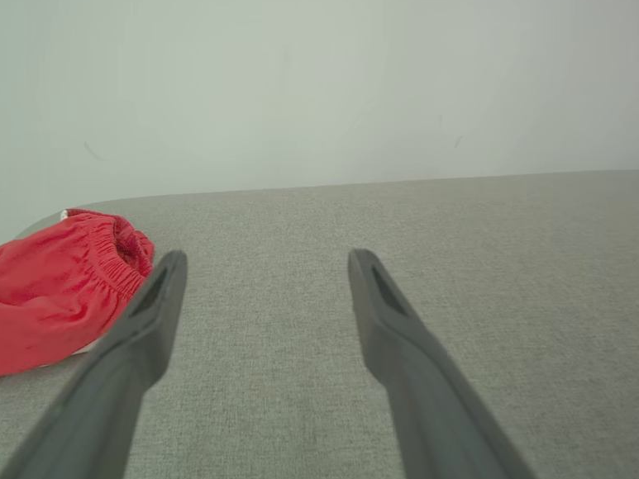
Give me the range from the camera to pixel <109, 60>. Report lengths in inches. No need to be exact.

22 inches.

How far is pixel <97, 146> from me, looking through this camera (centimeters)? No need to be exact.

60 centimeters.

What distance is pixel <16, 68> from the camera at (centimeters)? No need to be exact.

53 centimeters.

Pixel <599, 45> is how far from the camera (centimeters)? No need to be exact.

63 centimeters.

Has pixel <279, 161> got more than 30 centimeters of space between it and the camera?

Yep.

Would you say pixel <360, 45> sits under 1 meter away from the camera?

Yep.

